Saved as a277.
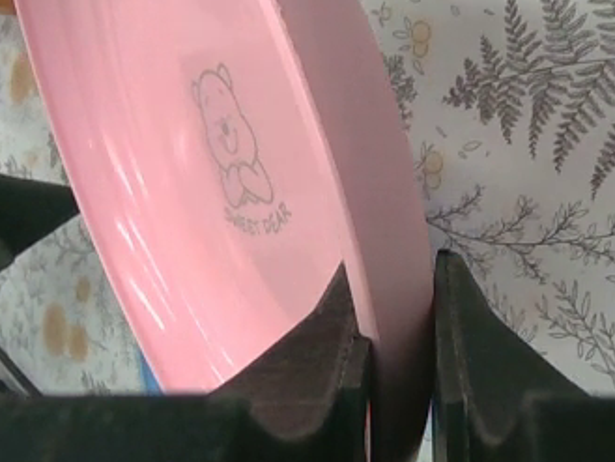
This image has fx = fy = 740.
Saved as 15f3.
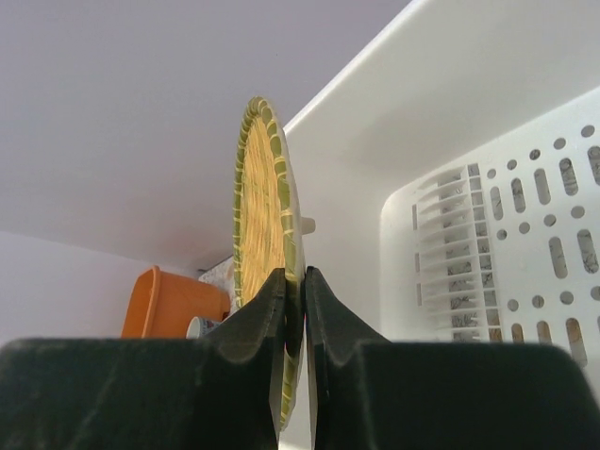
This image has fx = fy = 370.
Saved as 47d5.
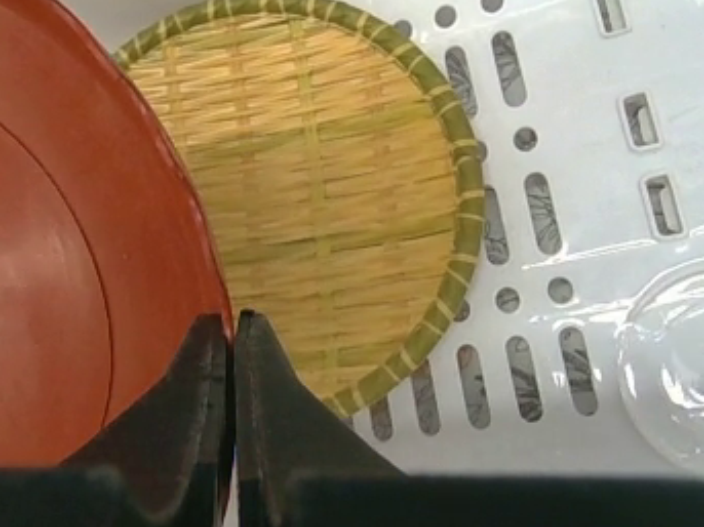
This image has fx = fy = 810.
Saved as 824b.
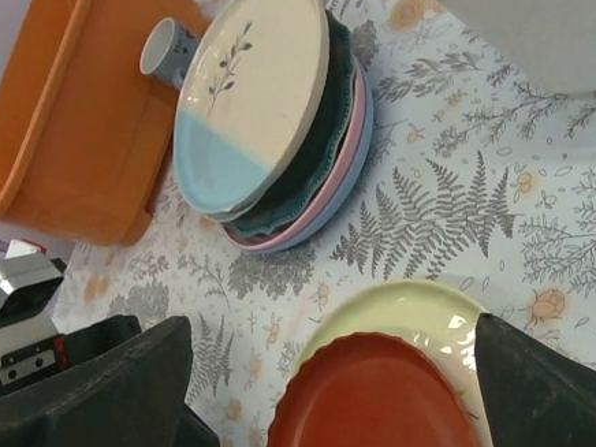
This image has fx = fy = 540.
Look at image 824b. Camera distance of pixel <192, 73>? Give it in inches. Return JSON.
{"estimate_in": 21.1}
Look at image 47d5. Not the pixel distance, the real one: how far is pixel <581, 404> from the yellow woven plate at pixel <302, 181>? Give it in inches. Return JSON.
{"estimate_in": 5.1}
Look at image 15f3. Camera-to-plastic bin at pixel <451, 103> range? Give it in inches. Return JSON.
{"estimate_in": 11.6}
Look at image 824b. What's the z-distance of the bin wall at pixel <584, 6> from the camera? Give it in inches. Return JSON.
{"estimate_in": 8.7}
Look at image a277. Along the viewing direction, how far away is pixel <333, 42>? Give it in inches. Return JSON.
{"estimate_in": 3.8}
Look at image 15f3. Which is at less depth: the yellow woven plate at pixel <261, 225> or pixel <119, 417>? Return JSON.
{"estimate": "pixel <119, 417>"}
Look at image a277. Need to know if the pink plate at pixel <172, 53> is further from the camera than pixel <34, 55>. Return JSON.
{"estimate": false}
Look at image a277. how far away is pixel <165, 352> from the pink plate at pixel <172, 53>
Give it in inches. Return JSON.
{"estimate_in": 3.9}
